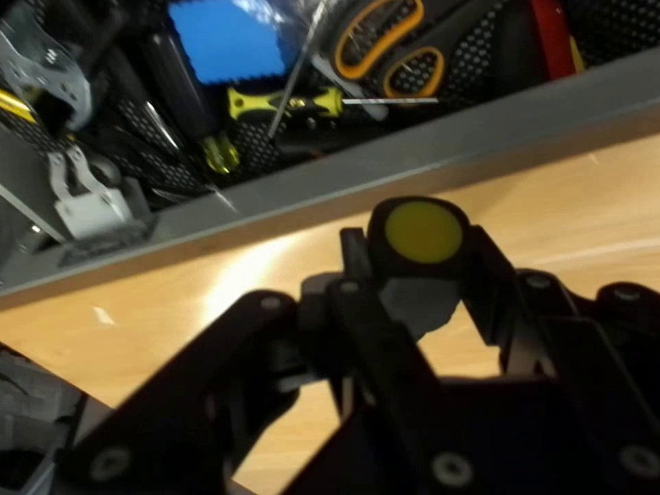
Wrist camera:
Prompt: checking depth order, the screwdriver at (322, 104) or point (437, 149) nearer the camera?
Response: It's point (437, 149).

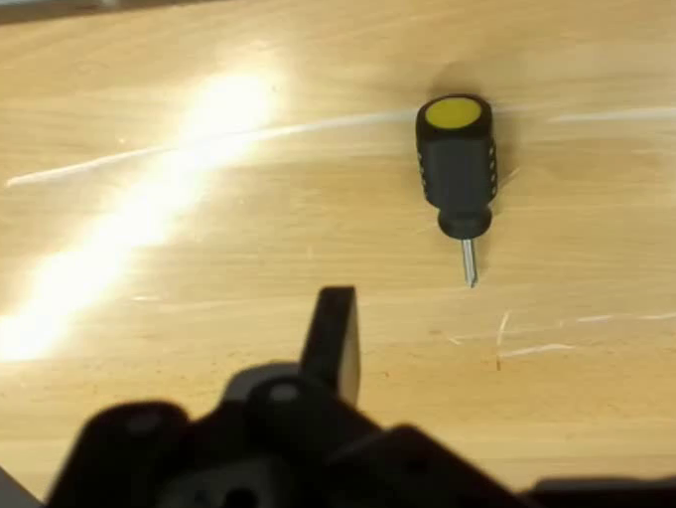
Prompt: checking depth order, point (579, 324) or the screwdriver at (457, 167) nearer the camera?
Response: It's the screwdriver at (457, 167).

